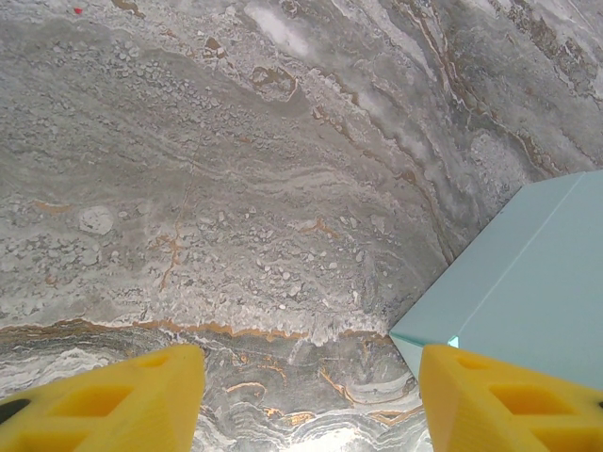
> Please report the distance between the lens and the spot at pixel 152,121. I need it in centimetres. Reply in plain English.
Somewhere near 14.1 centimetres.
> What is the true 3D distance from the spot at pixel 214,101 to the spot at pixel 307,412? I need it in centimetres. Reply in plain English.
Somewhere around 14.1 centimetres.
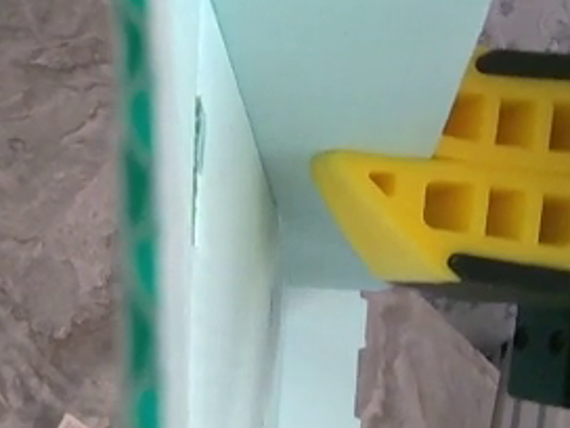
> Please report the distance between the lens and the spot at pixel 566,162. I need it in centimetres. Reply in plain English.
Somewhere near 18.2 centimetres.
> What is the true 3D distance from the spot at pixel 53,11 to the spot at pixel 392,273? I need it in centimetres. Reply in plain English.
Somewhere around 55.5 centimetres.
